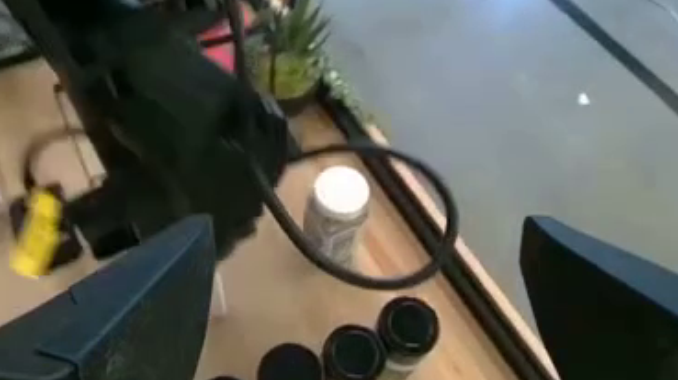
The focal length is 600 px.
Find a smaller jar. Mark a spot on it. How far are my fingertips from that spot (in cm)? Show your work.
Where the fingertips would meet: at (372, 240), depth ≈ 10.9 cm
Smaller jar: at (353, 349), depth ≈ 41.0 cm
Forward = object depth - fingertip depth = 41.0 - 10.9 = 30.1 cm
Right of the fingertips ≈ 1.6 cm
Down from the fingertips ≈ 12.7 cm
Distance = sqrt(forward^2 + right^2 + down^2) = sqrt(30.1^2 + 1.6^2 + 12.7^2) = 32.7 cm
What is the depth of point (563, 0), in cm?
220.4
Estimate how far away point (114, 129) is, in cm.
27.0
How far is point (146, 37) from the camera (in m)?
0.26
